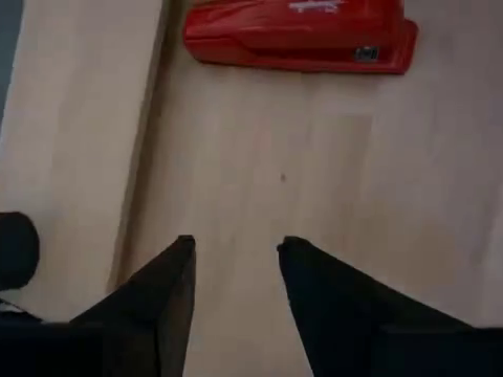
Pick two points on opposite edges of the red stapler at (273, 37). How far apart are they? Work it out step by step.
True size ~ 17.8 cm
Endpoints: (183, 37), (416, 37)
Size in pixels = 416 - 183 = 233 px
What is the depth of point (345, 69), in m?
0.259
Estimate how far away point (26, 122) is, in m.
0.368
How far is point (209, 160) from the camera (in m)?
0.316
